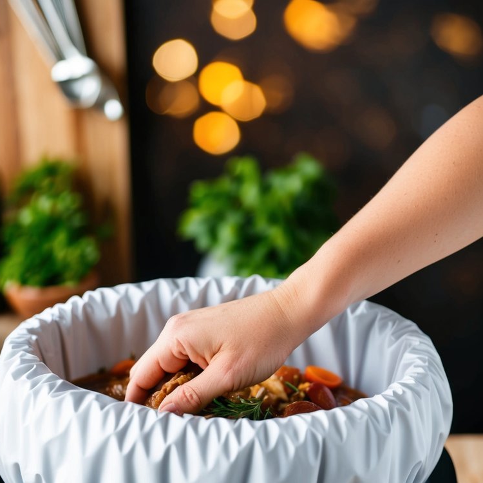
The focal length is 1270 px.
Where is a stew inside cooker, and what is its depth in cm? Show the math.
Pixel: (246, 398)
Opposite edges: (73, 382), (364, 396)
Size in pixels = √((364 - 73)² + (396 - 382)²) = 291 px
Physical size ≈ 25.3 cm
Distance = focal length × physical size / size in pixels = 1270 × 25.3 / 291 = 110.4 cm
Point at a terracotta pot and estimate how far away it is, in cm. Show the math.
Pixel: (46, 294)
Opposite edges: (8, 303), (98, 283)
Size in pixels = √((98 - 8)² + (303 - 283)²) = 92 px
Physical size ≈ 12.7 cm
Distance = focal length × physical size / size in pixels = 1270 × 12.7 / 92 = 175.3 cm
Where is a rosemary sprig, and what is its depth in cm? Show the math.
Pixel: (239, 408)
Opposite edges: (206, 408), (271, 411)
Size in pixels = √((271 - 206)² + (411 - 408)²) = 65 px
Physical size ≈ 5.3 cm
Distance = focal length × physical size / size in pixels = 1270 × 5.3 / 65 = 103.6 cm
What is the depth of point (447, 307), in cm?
216.5
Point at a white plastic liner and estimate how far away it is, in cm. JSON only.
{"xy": [212, 458], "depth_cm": 92.8}
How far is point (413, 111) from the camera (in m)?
1.963
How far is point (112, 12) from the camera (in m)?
1.740
